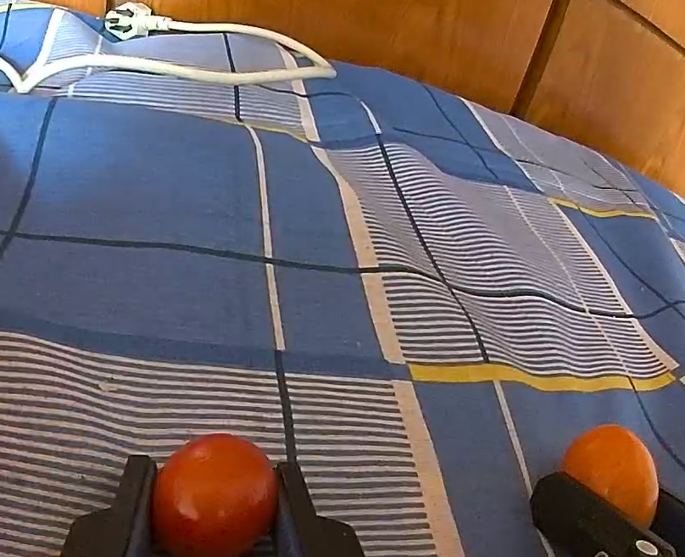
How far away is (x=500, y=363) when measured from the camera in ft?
0.62

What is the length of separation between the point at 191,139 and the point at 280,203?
0.177ft

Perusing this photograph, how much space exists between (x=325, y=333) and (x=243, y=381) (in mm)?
37

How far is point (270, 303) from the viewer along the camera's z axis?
6.72 inches

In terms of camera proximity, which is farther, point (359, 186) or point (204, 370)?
point (359, 186)

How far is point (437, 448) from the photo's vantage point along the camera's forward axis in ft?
0.48

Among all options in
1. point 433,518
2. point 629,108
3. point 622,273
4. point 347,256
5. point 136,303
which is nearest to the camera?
point 433,518

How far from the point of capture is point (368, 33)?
411 mm

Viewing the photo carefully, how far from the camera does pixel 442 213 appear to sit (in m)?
0.26

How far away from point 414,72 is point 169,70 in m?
0.27

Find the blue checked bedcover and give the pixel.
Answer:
(146, 207)

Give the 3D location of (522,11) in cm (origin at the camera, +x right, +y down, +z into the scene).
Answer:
(18.2, -24.8, 42.4)

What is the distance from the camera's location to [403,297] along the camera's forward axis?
199 millimetres

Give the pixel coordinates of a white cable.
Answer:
(129, 63)

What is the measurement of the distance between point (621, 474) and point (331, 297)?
11.4 centimetres

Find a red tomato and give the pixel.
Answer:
(214, 499)

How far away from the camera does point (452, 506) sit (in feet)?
0.44

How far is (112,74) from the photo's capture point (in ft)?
0.80

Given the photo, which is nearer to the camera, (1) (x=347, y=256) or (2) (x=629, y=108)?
(1) (x=347, y=256)

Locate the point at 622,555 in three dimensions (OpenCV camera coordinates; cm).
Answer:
(7.5, 6.3, 10.3)

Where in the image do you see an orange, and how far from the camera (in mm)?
(614,467), 133 mm
